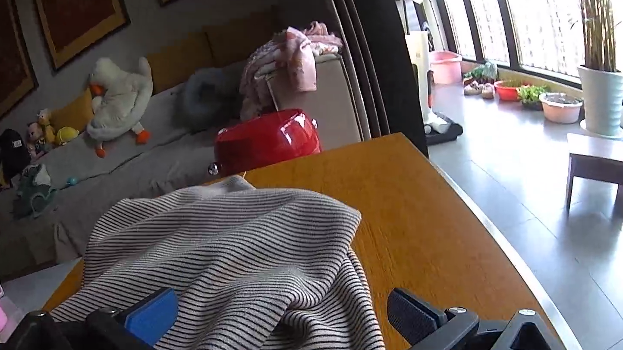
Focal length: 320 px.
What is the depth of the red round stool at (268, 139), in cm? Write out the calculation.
Actual span ≈ 24.0 cm
Edges: (215, 153), (315, 127)
Span in pixels = sqrt((315 - 215)^2 + (153 - 127)^2) = 103 px
Depth = focal length * actual span / span in pixels = 320 * 24.0 / 103 = 74.6 cm
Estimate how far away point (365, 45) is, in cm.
102.6
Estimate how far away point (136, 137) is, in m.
1.61
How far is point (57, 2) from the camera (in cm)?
142.2
